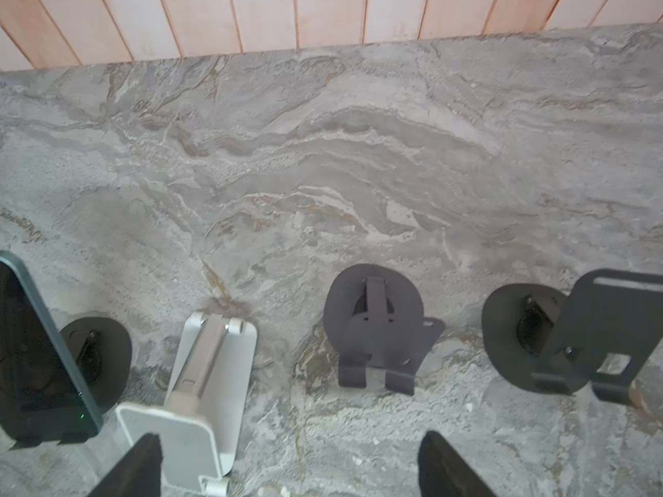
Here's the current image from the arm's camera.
From the viewpoint of this photo, the low dark phone stand at (376, 327) is 22 centimeters away.
The range from the camera to the point at (434, 301) is 31 centimeters.
The camera depth at the point at (347, 282) is 31 centimeters.
From the lens, the point at (12, 256) is about 17 centimeters away.
As far as I can tell, the point at (398, 381) is 27 centimeters from the camera.
As for the point at (7, 425) and the point at (365, 180), the farther away is the point at (365, 180).
From the lens, the point at (548, 325) is about 30 centimeters away.
